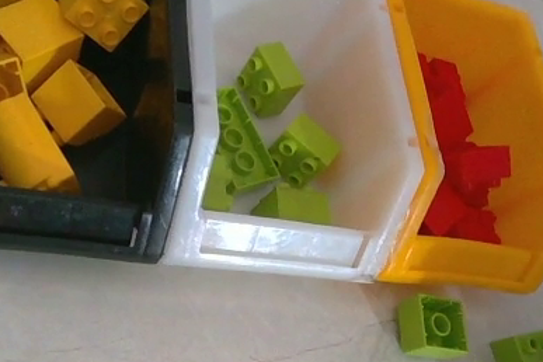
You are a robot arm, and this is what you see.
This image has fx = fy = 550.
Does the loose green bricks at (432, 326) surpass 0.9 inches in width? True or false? true
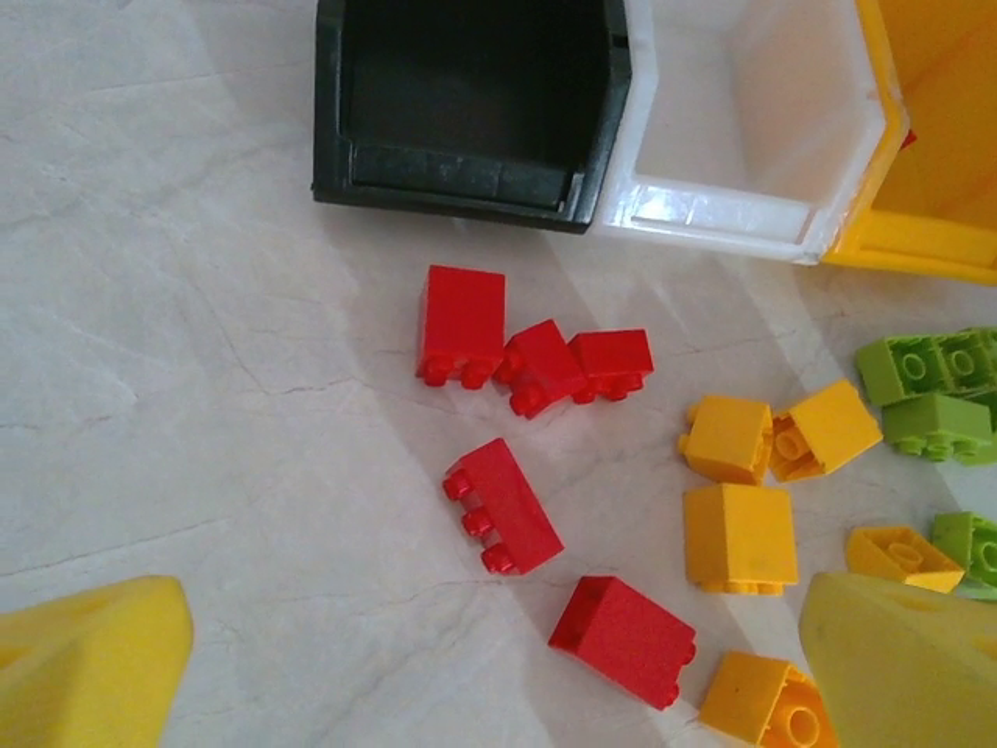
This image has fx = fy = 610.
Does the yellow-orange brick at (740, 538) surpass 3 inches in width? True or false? false
